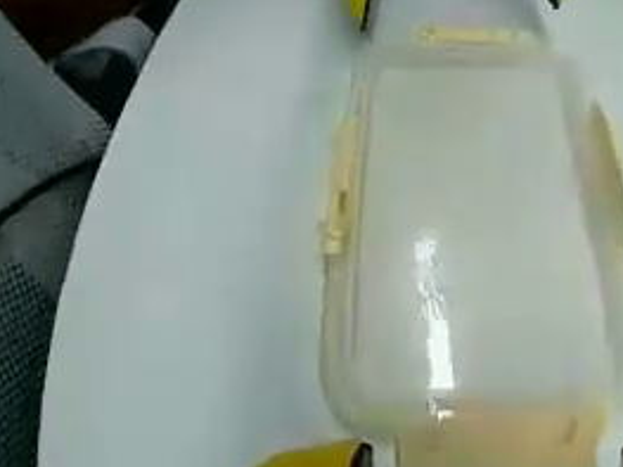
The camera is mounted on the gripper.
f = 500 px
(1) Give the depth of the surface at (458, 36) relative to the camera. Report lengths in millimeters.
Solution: Approximately 233mm.
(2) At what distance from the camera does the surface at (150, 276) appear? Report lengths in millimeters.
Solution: Roughly 196mm.
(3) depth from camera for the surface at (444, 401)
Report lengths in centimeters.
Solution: Depth: 15.2cm.
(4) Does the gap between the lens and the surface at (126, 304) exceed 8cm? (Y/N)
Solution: Y
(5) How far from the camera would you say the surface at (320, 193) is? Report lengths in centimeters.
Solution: 20.1cm, roughly.
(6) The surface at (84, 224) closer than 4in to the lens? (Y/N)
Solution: N
